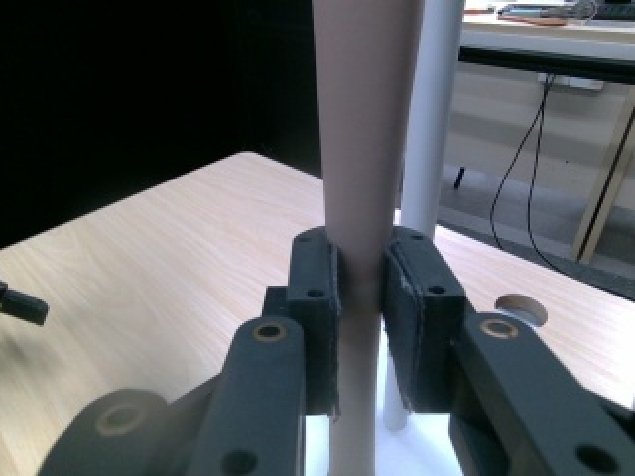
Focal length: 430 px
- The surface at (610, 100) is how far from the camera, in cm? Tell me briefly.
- The distance from the camera to the surface at (610, 100) is 132.0 cm.
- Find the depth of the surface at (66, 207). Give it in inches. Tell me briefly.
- The depth of the surface at (66, 207) is 51.4 in.
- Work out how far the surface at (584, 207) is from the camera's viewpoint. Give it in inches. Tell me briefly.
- The distance between the lens and the surface at (584, 207) is 75.9 in.
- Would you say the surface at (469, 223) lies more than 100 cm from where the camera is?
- Yep.
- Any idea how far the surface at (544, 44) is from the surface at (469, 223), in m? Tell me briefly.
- The Euclidean distance from the surface at (544, 44) to the surface at (469, 223) measures 0.781 m.
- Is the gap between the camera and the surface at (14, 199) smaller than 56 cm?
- Nope.
